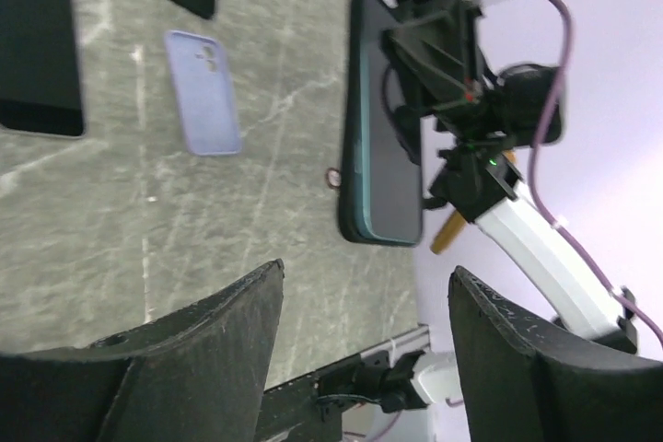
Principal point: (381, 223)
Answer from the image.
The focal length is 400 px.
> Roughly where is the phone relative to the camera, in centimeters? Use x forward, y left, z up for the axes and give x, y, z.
[23.4, -0.1, 5.0]
